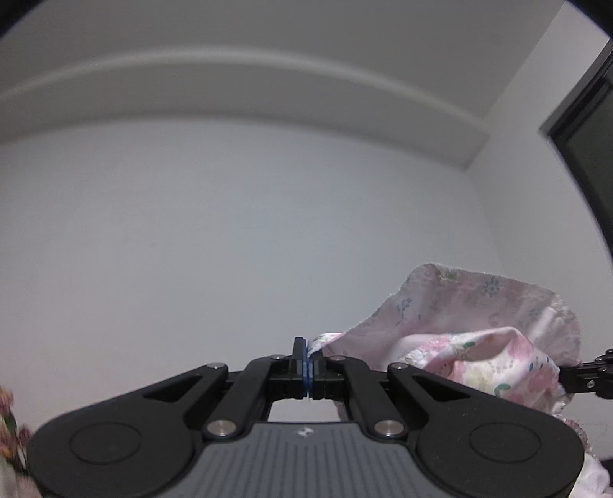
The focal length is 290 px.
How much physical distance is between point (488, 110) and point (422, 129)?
49.7cm

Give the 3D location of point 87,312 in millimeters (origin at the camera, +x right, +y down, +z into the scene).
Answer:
(-688, 105, 685)

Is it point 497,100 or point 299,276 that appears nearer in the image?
point 299,276

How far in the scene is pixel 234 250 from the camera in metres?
0.893

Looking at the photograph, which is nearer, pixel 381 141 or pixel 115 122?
pixel 115 122

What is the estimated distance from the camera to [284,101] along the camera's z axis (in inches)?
44.07

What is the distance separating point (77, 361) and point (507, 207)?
77.05 inches

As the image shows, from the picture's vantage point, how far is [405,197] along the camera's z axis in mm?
1207

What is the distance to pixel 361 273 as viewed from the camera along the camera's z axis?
3.208 feet

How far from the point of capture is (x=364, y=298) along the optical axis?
0.941 m

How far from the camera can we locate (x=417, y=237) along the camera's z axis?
3.693ft

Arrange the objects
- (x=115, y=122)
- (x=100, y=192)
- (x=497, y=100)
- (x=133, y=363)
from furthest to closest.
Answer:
1. (x=497, y=100)
2. (x=115, y=122)
3. (x=100, y=192)
4. (x=133, y=363)

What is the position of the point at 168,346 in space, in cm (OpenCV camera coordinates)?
(-39.8, 19.2, 72.3)

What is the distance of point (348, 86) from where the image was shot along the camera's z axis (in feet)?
3.527

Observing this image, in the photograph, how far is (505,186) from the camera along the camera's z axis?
121.4 centimetres

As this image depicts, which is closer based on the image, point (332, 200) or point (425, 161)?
point (332, 200)

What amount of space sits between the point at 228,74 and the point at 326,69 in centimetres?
43.4

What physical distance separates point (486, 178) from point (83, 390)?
2.069m

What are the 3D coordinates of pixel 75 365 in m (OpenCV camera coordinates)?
(-0.705, 0.261, 0.615)

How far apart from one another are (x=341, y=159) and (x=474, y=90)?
91.6 centimetres

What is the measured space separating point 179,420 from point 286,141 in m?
1.274

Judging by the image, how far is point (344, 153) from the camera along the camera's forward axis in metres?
1.220

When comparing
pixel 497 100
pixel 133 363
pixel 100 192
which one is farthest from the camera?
pixel 497 100
